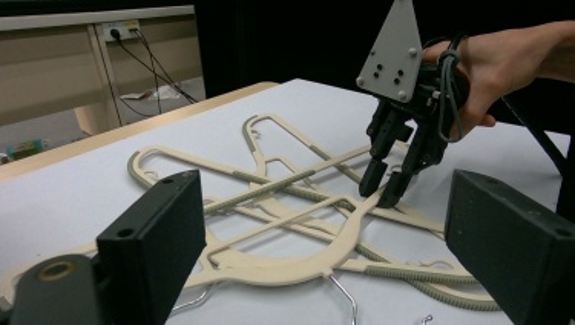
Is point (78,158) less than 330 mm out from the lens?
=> No
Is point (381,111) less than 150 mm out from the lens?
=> No
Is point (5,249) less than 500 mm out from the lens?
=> Yes
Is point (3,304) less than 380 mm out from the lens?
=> Yes
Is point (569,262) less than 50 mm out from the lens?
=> No
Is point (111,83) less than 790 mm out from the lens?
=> No
